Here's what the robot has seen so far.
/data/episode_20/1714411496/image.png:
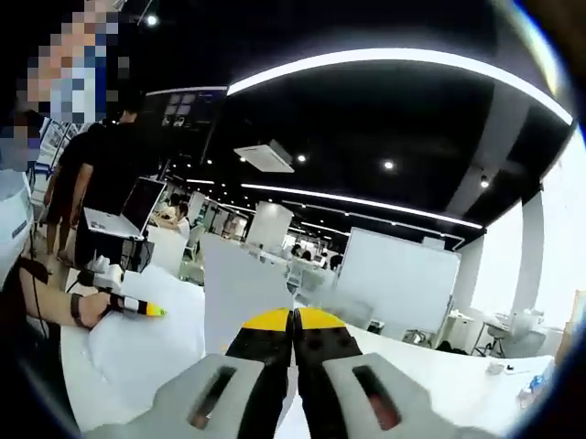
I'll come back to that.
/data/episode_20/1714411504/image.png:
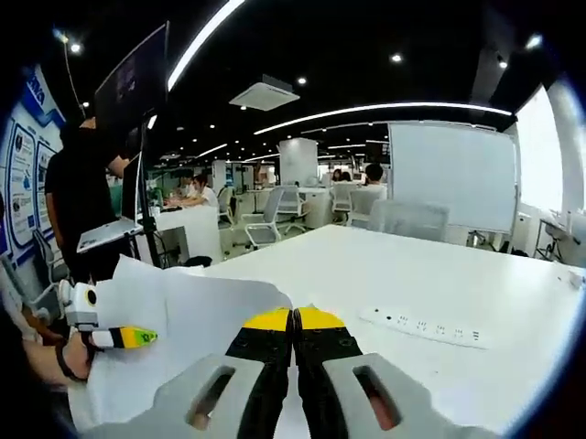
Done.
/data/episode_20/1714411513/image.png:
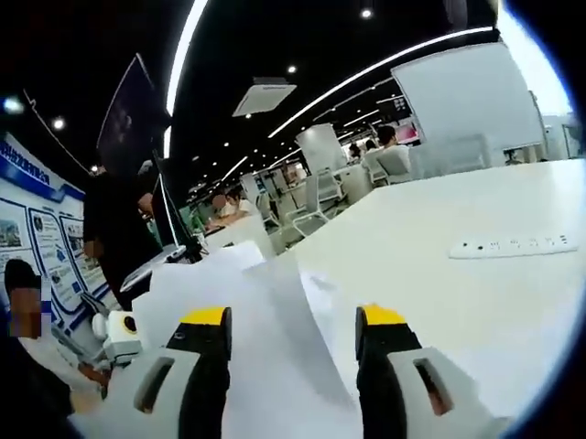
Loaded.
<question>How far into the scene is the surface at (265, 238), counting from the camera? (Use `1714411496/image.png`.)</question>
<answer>The depth is 5.05 m.</answer>
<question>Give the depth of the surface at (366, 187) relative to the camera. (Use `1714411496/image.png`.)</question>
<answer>The surface at (366, 187) sits about 3.83 m away.</answer>
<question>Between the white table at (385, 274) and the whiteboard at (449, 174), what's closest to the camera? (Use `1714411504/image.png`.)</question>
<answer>The white table is in front.</answer>
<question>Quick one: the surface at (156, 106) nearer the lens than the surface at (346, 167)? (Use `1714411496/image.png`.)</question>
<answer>Yes.</answer>
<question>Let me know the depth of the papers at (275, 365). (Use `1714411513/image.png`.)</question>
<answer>0.13 m.</answer>
